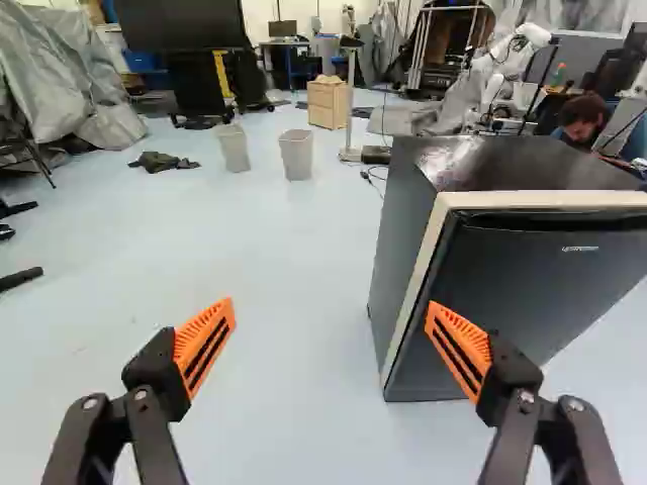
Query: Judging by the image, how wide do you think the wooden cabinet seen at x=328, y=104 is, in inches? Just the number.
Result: 21.6
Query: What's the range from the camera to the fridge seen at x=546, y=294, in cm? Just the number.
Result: 47.5
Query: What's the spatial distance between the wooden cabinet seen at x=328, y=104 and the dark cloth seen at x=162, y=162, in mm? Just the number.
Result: 2134
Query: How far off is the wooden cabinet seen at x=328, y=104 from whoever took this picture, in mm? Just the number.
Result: 3235
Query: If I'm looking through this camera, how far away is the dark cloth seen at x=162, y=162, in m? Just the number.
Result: 2.367
